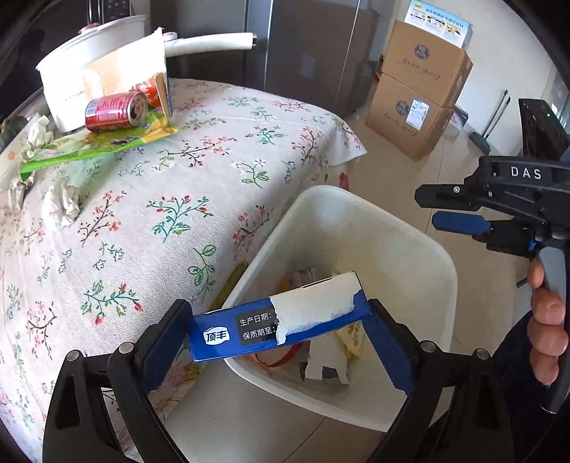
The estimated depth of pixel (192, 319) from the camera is 100 mm.
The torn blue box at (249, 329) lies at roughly 95 mm from the camera.
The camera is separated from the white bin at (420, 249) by 232 mm.
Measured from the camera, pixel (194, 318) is 100 mm away.
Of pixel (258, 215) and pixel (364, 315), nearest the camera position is pixel (364, 315).
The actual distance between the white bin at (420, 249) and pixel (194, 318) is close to 258 mm.
